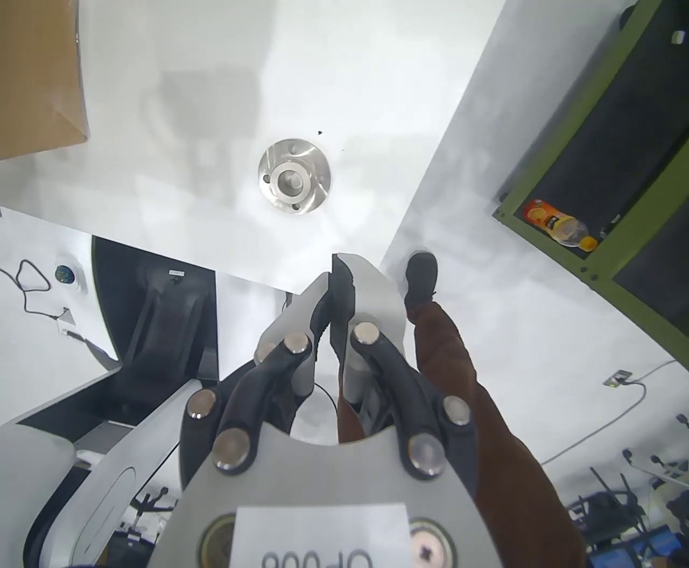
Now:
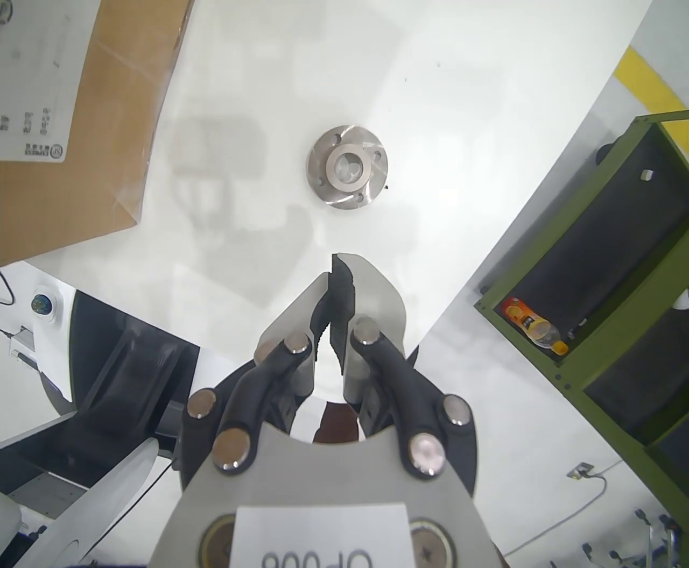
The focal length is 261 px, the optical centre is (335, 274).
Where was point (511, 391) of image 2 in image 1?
[540, 305]
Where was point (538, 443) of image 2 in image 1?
[571, 354]
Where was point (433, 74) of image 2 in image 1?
out of view
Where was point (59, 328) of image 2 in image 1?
[87, 293]
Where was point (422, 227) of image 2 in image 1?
[378, 67]
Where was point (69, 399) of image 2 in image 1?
[114, 357]
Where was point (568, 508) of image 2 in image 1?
[605, 415]
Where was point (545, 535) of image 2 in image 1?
[583, 442]
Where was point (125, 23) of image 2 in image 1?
out of view
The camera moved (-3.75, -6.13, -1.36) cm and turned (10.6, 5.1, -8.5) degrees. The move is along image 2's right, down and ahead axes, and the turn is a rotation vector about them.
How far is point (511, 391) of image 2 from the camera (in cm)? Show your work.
In image 1: (540, 305)
Lens distortion: too large to triangulate
Depth: about 101.9 cm
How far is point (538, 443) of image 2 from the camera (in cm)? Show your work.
In image 1: (571, 354)
Lens distortion: too large to triangulate
Depth: about 111.2 cm
